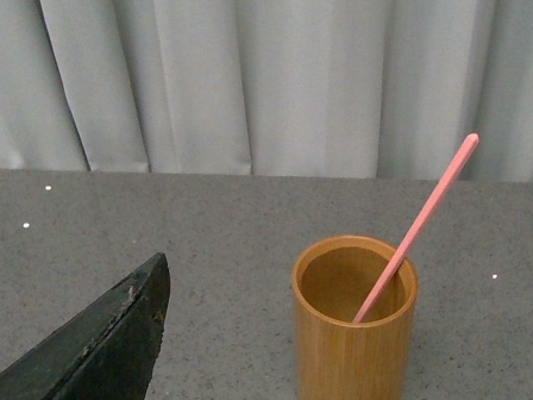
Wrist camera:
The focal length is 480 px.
Input: How far is the orange-brown wooden holder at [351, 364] beyond where the jaws currently end, along the gripper axis (millimeters)? A rough figure will do. Reply in plain English.
Output: Around 115 millimeters forward.
Input: Self-check: in my camera frame, up or down to aim at the orange-brown wooden holder? Reply in plain English.
Output: That's a move down.
